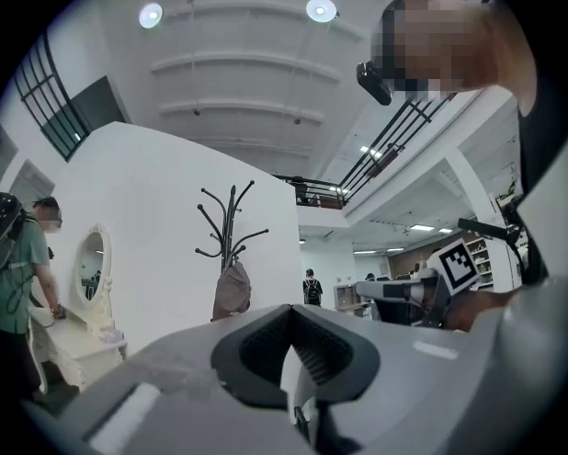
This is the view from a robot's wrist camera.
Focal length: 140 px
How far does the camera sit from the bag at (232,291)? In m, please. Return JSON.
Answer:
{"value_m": 0.448}
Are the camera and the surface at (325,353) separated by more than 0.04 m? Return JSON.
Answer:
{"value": true}
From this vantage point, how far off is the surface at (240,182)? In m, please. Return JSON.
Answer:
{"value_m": 1.086}
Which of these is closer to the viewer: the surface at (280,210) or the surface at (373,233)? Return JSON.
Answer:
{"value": "surface at (280,210)"}
